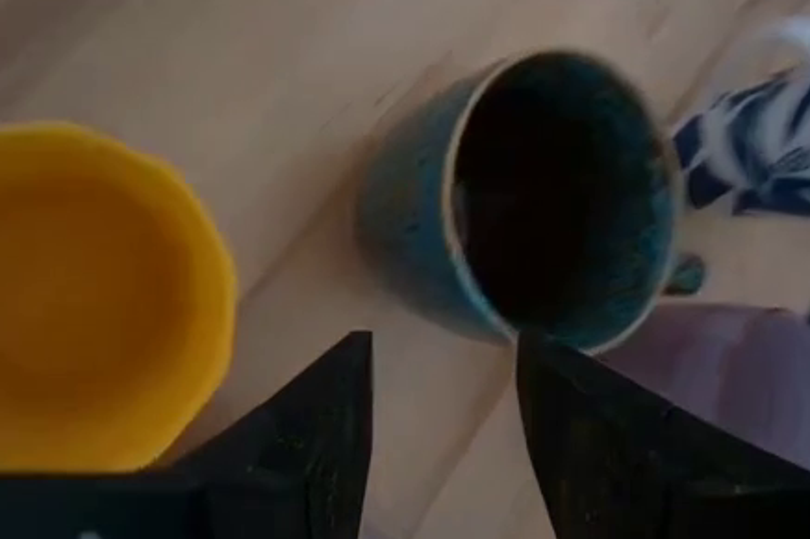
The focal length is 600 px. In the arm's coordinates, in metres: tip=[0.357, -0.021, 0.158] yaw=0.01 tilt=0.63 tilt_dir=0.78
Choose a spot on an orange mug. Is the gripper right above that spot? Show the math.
Orange mug: at (21, 295)
Going straight down, the gripper lands at: (240, 326)
Offset right in the image: about -0.081 m
Offset up in the image: about 0.012 m
Image right, in the arm's axes = (cos(yaw), sin(yaw)) = (cos(0.01), sin(0.01)) = (1.000, 0.010)
Image up, in the arm's axes = (-sin(yaw), cos(yaw)) = (-0.010, 1.000)
Move = offset right * image right + offset up * image up = -0.081 * (1.000, 0.010) + 0.012 * (-0.010, 1.000) = (-0.081, 0.011) m
Goal = tip + move = (0.357, -0.021) + (-0.081, 0.011) = (0.276, -0.010) m
Length of the move = sqrt((-0.081)^2 + 0.011^2) = 0.082 m
Lined up (within 0.02 m)? 0.082 >= 0.02, so no
